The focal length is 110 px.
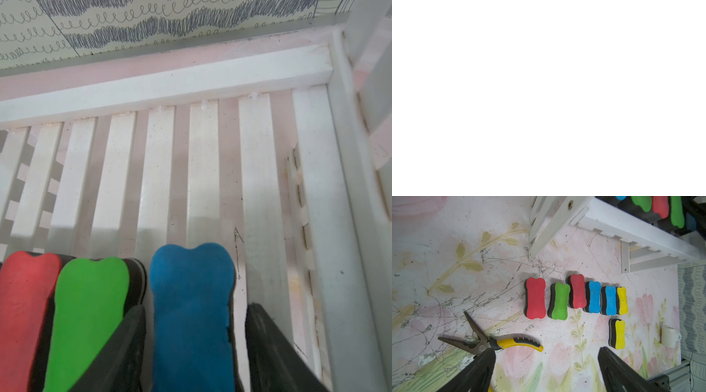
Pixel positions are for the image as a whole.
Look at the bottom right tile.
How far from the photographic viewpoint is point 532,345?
201 mm

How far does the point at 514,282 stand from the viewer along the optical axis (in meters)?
0.208

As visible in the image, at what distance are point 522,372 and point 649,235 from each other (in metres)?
0.278

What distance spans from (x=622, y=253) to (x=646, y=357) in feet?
1.090

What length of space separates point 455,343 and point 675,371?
0.720 meters

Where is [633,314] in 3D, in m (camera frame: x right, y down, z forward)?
(0.272, 0.070, 0.347)

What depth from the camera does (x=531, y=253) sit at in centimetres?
20.8

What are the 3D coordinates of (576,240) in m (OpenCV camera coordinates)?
(0.073, -0.119, 0.271)

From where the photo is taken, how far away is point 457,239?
17.6cm

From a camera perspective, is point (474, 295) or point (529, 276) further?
point (529, 276)

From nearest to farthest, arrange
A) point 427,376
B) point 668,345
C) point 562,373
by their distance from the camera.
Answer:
point 427,376
point 562,373
point 668,345

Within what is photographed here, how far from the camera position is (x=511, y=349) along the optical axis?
0.201 m

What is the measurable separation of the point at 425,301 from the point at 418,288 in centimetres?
1.8

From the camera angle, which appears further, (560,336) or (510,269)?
(560,336)

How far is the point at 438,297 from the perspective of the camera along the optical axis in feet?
0.537

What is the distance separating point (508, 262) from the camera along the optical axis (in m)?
0.206

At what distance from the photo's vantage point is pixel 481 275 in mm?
187

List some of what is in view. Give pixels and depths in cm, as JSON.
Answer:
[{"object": "yellow-handled pliers", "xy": [517, 342], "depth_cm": 19.2}, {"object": "lone yellow eraser", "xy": [619, 334], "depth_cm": 29.0}]
